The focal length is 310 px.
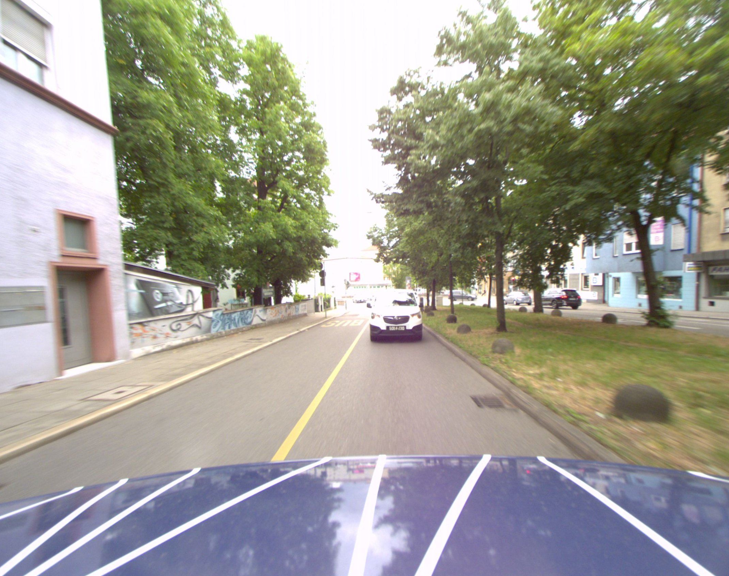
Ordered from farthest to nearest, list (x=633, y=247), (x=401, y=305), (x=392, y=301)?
(x=633, y=247)
(x=392, y=301)
(x=401, y=305)

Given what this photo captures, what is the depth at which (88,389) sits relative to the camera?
614 cm

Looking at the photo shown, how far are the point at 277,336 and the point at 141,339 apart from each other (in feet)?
17.3

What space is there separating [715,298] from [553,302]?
9.27 meters

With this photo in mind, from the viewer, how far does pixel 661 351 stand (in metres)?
5.96

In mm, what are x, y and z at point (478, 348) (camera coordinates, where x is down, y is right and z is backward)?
(1471, 2809, -7345)

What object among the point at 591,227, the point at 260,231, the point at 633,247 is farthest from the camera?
the point at 633,247

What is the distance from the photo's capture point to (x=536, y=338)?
805 cm

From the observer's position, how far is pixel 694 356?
547 centimetres

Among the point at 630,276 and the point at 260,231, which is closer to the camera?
the point at 260,231

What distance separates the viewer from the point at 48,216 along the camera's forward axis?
650 centimetres

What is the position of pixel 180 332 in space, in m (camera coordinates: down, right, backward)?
(1.45, -5.90, -10.37)

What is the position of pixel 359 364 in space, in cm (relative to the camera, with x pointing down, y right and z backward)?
(188, -8, -755)

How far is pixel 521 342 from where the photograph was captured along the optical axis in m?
7.53

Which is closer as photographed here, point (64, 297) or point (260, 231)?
point (64, 297)

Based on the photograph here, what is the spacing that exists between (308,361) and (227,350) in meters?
3.32

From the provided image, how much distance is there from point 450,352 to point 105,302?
8296 millimetres

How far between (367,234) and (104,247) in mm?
17934

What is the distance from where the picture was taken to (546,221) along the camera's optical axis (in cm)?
1035

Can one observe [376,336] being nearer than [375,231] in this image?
Yes

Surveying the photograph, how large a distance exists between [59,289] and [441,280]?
2130cm

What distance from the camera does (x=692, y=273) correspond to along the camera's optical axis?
57.3ft

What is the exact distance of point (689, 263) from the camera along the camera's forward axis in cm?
1669
